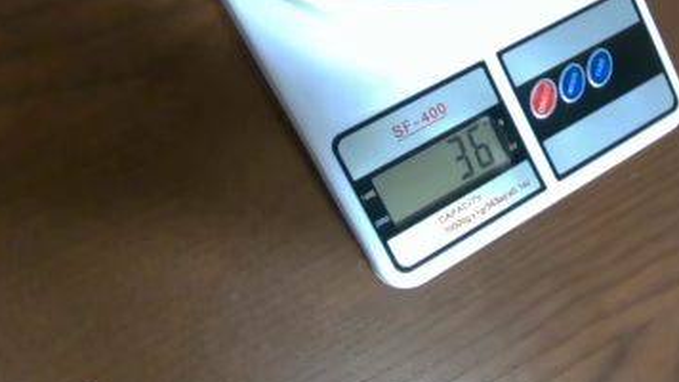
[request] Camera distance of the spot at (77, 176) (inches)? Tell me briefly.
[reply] Somewhere near 9.0 inches.
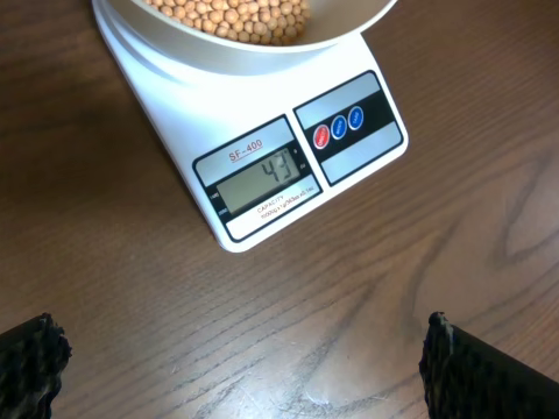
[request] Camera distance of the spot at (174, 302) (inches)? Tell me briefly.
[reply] Somewhere near 8.7 inches.
